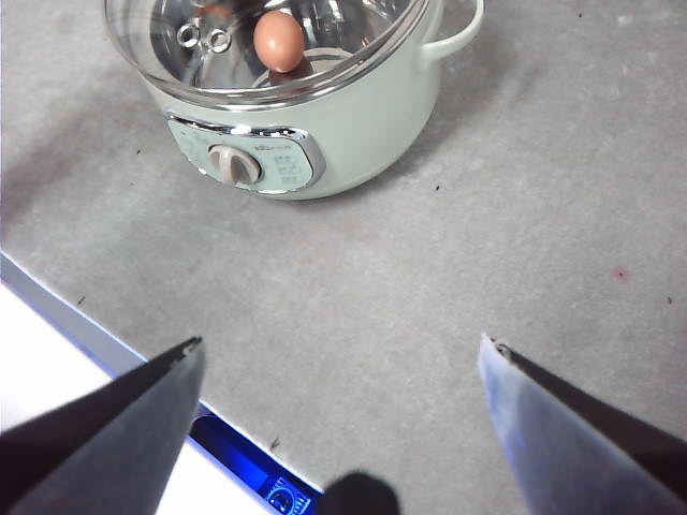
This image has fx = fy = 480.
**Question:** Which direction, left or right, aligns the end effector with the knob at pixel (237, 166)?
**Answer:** left

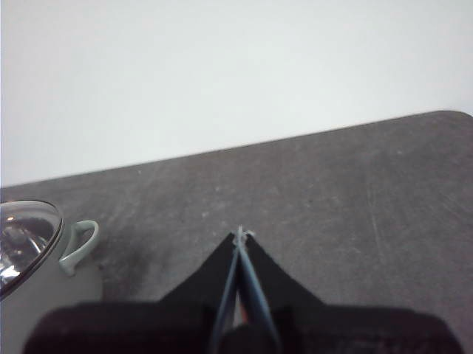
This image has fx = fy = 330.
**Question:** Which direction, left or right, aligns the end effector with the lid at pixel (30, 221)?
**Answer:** left

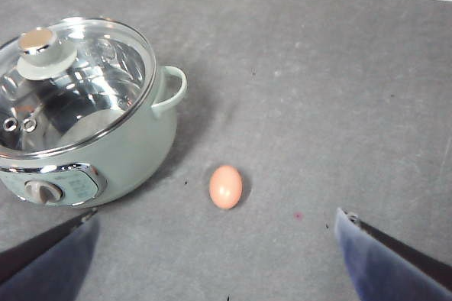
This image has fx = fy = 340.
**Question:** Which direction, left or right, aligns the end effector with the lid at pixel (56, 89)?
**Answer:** left

